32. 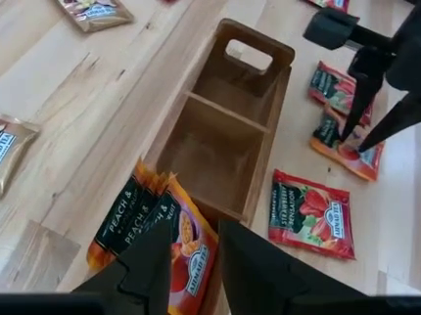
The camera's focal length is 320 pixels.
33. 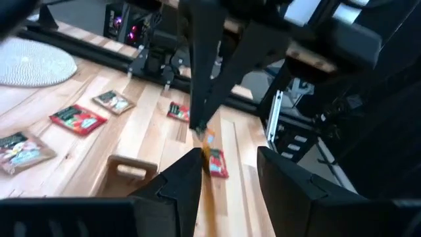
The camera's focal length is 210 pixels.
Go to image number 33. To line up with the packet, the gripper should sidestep left.
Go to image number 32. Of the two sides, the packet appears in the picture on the right.
